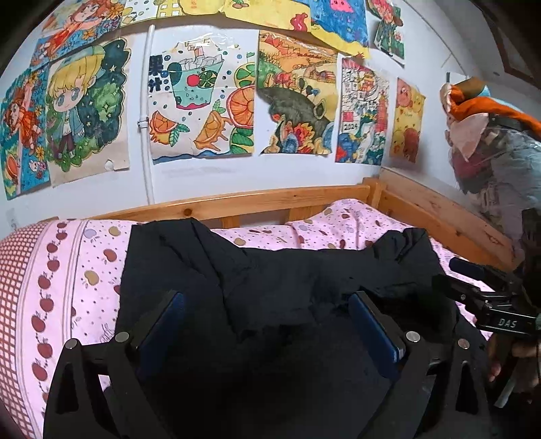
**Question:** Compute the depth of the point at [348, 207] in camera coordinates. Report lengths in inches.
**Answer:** About 18.5 inches from the camera.

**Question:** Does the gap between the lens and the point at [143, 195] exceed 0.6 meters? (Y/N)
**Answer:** N.

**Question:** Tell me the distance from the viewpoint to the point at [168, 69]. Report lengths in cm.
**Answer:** Around 32.0 centimeters.

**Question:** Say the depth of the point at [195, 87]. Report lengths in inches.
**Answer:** Its depth is about 14.7 inches.

